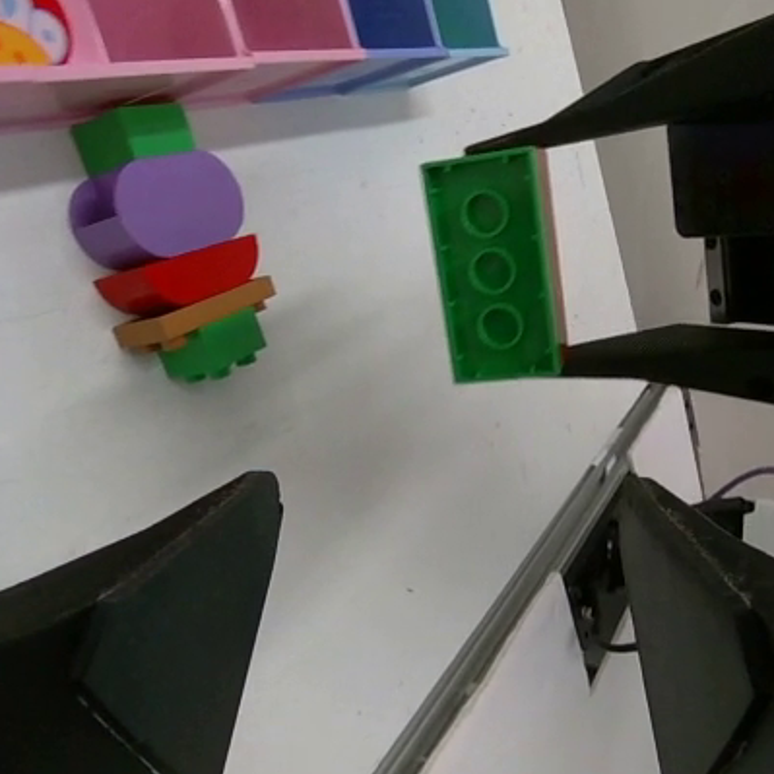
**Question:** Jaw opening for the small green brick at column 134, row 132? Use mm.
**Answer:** 19 mm

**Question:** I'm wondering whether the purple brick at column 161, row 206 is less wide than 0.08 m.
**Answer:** yes

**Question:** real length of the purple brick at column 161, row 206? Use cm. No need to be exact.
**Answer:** 7 cm

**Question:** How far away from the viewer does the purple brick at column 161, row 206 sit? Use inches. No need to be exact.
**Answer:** 12 in

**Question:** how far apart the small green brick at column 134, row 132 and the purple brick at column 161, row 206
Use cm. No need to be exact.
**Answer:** 3 cm

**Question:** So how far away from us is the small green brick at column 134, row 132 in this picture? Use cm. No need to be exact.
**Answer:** 29 cm

